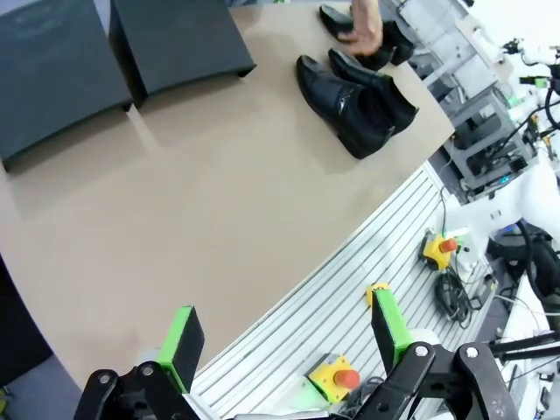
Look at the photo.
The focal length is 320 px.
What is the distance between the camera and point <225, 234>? 47.2 centimetres.
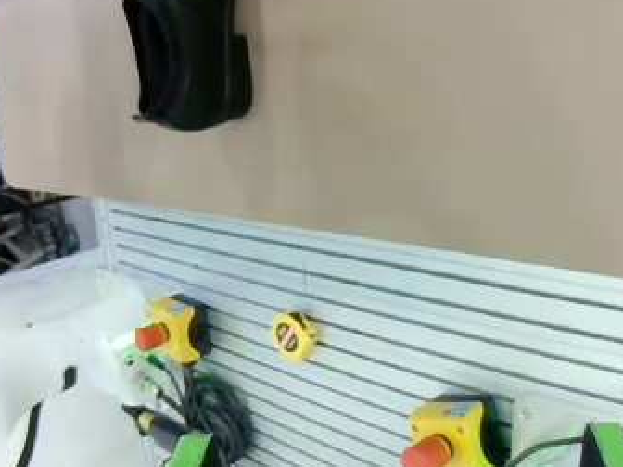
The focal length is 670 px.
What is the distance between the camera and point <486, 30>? 42.1 centimetres.
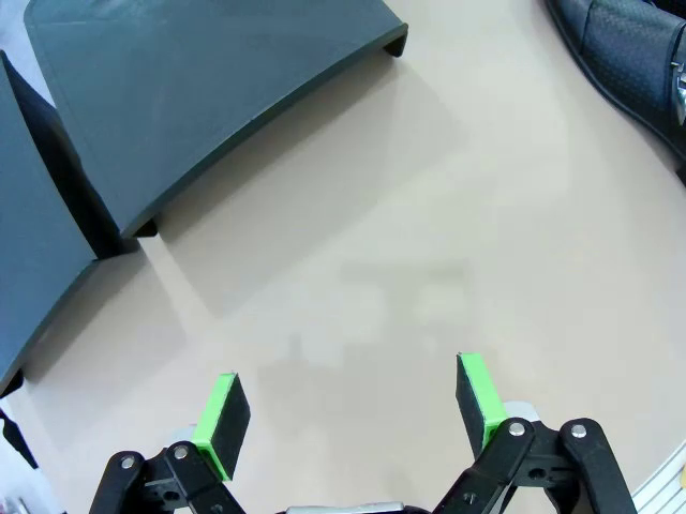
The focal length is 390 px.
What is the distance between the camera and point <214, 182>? 26.9 centimetres.
